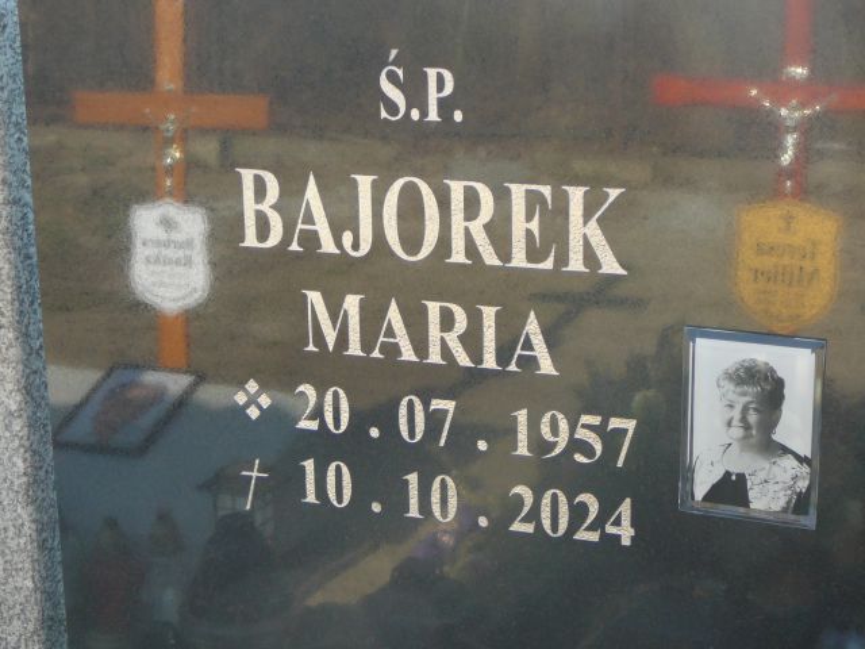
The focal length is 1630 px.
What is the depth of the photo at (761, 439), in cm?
145.9
